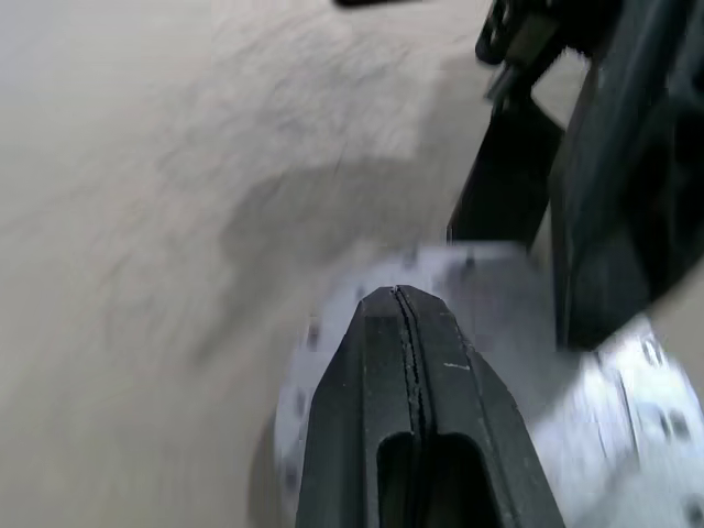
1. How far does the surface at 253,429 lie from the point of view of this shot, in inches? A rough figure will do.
5 inches
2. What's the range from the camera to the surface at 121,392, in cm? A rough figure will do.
14 centimeters
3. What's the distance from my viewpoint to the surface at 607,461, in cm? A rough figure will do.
8 centimeters
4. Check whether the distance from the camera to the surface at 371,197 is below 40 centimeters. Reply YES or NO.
YES
